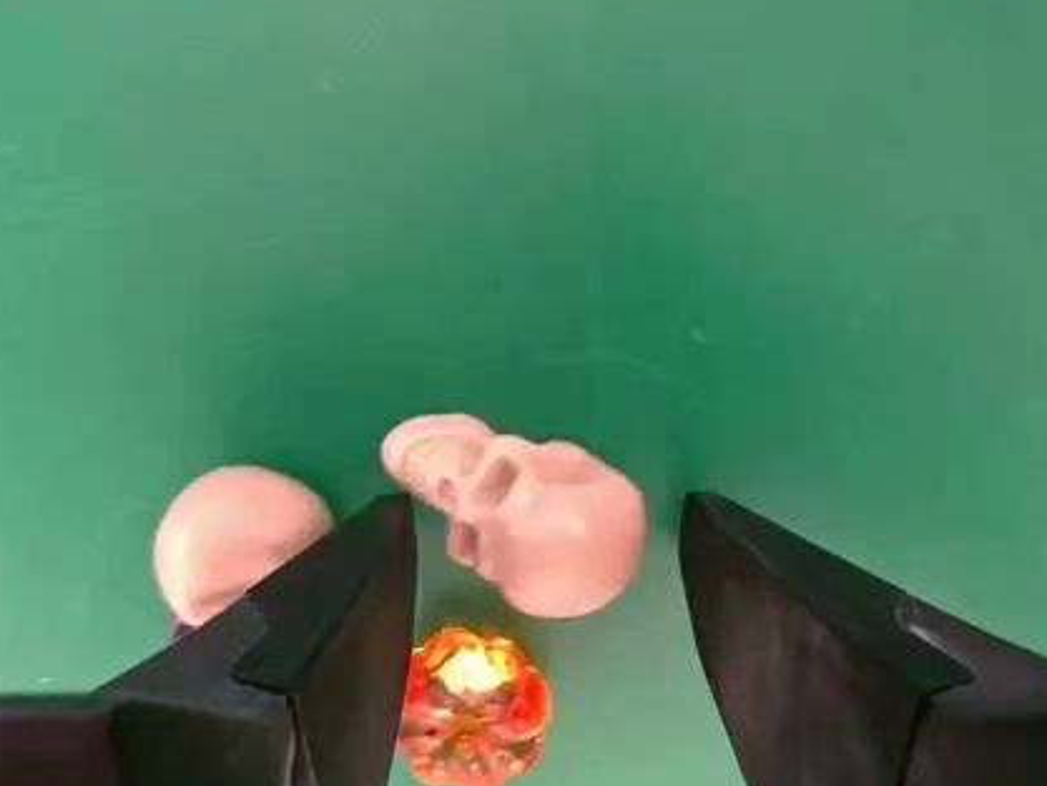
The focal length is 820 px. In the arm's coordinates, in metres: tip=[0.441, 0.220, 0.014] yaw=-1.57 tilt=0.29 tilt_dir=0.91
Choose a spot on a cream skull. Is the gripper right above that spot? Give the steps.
Cream skull: pixel (526, 518)
Going straight down, the gripper lands at: (548, 533)
Gap right in the picture ≈ 0.000 m
Gap up in the picture ≈ 0.006 m
Picture right, in the arm's axes = (cos(yaw), sin(yaw)) = (cos(-1.57), sin(-1.57)) = (0.001, -1.000)
Picture up, in the arm's axes = (-sin(yaw), cos(yaw)) = (1.000, 0.001)
Move = gap right * picture right + gap up * picture up = 0.000 * (0.001, -1.000) + 0.006 * (1.000, 0.001) = (0.006, 0.000) m
Target = tip + move = (0.441, 0.220) + (0.006, 0.000) = (0.447, 0.220) m
Distance to move = sqrt(0.006^2 + 0.000^2) = 0.006 m
Lined up (within 0.02 m)? 0.006 < 0.02, so yes
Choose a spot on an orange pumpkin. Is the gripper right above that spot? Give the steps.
Orange pumpkin: pixel (475, 704)
Going straight down, the gripper lands at: (548, 533)
Gap right in the picture ≈ -0.008 m
Gap up in the picture ≈ -0.022 m
Picture right, in the arm's axes = (cos(yaw), sin(yaw)) = (cos(-1.57), sin(-1.57)) = (0.001, -1.000)
Picture up, in the arm's axes = (-sin(yaw), cos(yaw)) = (1.000, 0.001)
Move = gap right * picture right + gap up * picture up = -0.008 * (0.001, -1.000) + (-0.022) * (1.000, 0.001) = (-0.022, 0.008) m
Target = tip + move = (0.441, 0.220) + (-0.022, 0.008) = (0.419, 0.228) m
Distance to move = sqrt((-0.022)^2 + 0.008^2) = 0.023 m
Lined up (within 0.02 m)? 0.023 >= 0.02, so no
